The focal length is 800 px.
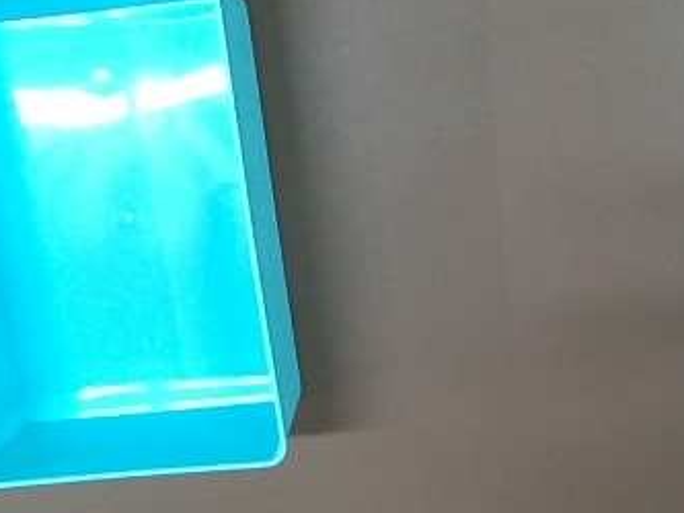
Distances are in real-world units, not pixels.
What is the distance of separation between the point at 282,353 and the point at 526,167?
0.726 ft

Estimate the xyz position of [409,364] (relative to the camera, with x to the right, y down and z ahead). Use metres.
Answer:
(0.053, 0.083, 0.609)

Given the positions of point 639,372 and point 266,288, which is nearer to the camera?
point 266,288

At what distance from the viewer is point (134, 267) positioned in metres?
0.629

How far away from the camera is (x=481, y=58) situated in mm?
565

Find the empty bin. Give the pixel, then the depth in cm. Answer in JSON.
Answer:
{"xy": [261, 218], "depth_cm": 55.3}

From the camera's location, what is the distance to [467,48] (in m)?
0.565

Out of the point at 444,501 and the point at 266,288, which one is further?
the point at 444,501

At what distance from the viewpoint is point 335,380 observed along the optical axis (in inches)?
24.39

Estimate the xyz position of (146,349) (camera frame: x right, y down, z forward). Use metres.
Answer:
(-0.148, 0.073, 0.639)

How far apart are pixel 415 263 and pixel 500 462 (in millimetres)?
172

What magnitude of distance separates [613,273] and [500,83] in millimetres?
163

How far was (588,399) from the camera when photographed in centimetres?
59.2

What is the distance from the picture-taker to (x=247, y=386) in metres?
0.632

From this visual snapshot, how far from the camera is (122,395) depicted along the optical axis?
2.126 ft

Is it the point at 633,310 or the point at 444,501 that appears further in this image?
the point at 444,501

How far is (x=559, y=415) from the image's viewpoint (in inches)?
23.52

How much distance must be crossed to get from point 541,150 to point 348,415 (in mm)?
251
